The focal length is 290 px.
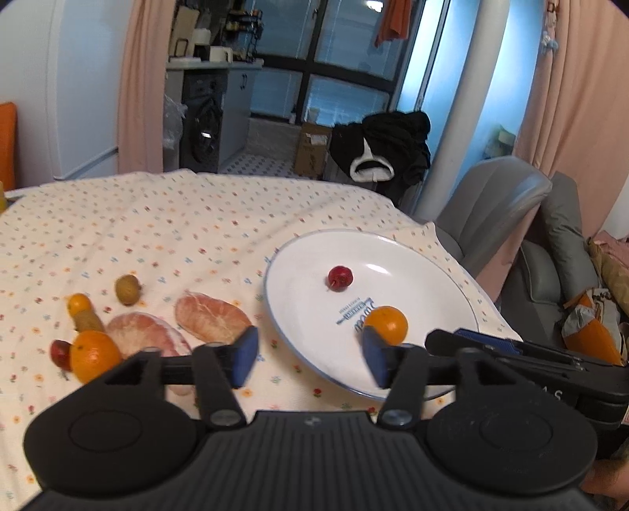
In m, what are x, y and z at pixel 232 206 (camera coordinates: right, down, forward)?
(-0.112, -0.082, 0.402)

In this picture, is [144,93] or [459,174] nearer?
[144,93]

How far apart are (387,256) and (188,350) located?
0.233m

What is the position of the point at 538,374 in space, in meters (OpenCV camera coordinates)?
(0.110, 0.054, 0.102)

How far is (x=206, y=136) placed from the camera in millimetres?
1693

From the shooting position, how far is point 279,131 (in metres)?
2.531

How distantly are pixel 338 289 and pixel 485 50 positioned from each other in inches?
48.72

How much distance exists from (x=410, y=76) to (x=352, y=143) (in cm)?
136.5

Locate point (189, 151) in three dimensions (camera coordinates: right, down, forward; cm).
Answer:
(-72.5, -66.8, 154.5)

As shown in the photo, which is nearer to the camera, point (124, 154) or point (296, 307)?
point (296, 307)

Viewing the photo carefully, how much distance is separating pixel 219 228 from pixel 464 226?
3.514ft

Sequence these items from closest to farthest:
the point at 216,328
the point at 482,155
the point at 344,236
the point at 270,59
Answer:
1. the point at 216,328
2. the point at 344,236
3. the point at 482,155
4. the point at 270,59

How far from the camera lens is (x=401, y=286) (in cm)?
31.6

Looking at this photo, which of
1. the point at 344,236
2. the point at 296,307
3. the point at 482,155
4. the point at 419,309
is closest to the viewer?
the point at 296,307

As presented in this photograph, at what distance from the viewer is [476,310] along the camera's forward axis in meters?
0.326

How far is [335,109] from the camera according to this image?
248.0 cm

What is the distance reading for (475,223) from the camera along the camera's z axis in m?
1.023

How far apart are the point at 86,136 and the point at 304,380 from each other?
1060 mm

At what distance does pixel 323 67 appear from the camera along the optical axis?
7.282 feet

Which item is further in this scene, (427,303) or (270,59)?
(270,59)

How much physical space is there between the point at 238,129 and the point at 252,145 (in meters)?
0.354

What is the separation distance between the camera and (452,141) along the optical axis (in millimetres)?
1079

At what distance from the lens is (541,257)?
3.336ft
